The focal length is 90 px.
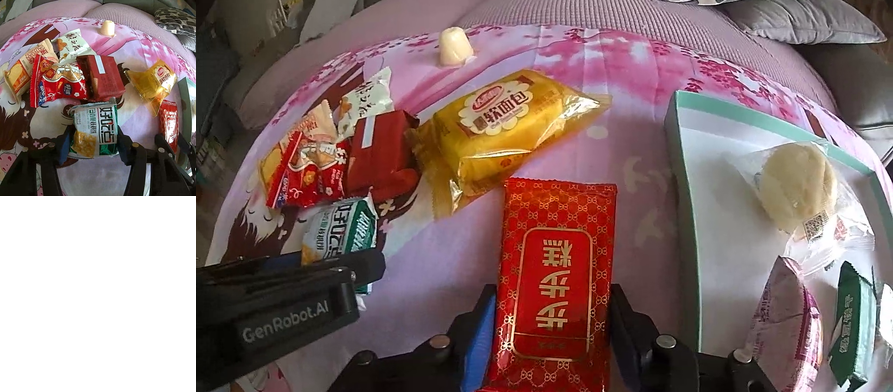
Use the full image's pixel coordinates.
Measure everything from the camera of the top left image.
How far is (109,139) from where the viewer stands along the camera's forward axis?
88 mm

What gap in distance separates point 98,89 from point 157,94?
8.7 centimetres

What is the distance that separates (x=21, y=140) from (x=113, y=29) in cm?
29.6

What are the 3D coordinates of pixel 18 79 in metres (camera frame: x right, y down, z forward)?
(-0.115, -0.029, 0.097)

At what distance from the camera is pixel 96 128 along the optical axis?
3.57 inches

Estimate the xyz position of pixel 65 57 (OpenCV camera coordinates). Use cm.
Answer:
(-5.3, -6.8, 13.7)

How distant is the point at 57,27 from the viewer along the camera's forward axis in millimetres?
179

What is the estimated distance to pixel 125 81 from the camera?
0.149 metres

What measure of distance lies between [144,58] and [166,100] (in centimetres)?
10.1

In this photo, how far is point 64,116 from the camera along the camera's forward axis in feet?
0.393

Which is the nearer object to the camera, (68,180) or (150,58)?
(68,180)

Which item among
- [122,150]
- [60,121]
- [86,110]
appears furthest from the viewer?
[60,121]

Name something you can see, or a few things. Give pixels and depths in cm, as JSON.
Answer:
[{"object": "green-and-white snack packet", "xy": [94, 129], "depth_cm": 9.0}]

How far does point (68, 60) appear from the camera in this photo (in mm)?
138

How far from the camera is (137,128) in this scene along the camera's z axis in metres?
0.125

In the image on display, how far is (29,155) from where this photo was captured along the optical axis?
51 millimetres

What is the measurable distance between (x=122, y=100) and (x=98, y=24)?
233 millimetres
